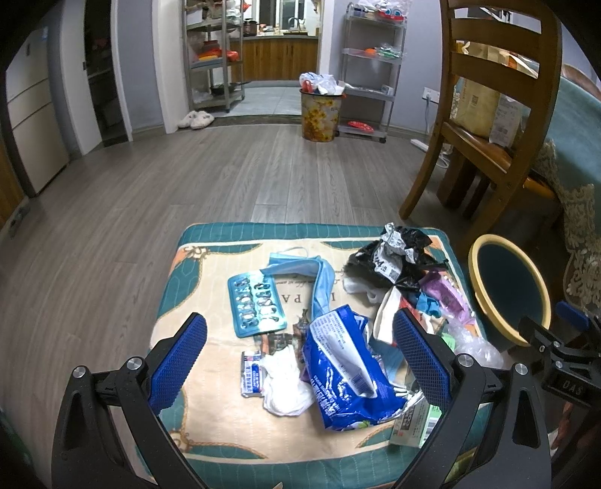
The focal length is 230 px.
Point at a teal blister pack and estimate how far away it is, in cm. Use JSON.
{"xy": [255, 304], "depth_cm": 30.0}
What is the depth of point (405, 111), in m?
1.303
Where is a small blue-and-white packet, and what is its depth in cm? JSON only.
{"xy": [251, 376], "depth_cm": 23.4}
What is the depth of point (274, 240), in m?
0.384
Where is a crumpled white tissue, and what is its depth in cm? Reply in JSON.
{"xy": [285, 384], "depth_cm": 22.8}
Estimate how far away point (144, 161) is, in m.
1.090
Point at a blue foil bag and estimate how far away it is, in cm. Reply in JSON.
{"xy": [345, 369], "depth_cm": 19.9}
